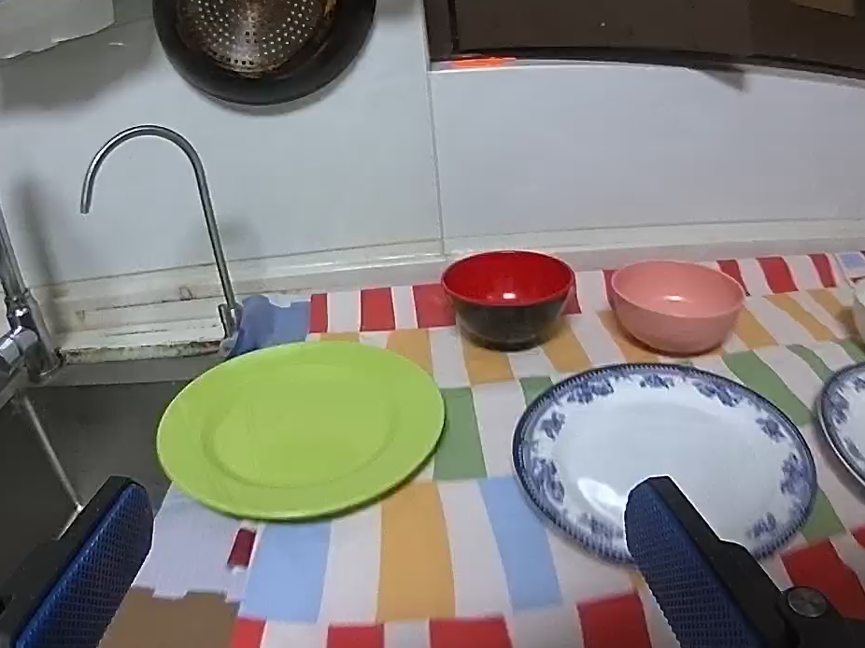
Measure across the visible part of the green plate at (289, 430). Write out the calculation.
Actual size ≈ 20.0 cm
Edges: (158, 451), (444, 410)
Apparent size = √((444 − 158)² + (451 − 410)²) = 289 px
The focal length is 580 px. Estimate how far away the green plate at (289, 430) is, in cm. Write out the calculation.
Distance from the camera = focal length × actual size / apparent size = 580 × 20.0 / 289 = 40.1 cm
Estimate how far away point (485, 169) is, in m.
0.553
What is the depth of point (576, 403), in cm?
39.1
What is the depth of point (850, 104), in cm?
48.4
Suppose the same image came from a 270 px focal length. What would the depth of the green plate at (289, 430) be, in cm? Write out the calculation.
Distance from the camera = focal length × actual size / apparent size = 270 × 20.0 / 289 = 18.7 cm
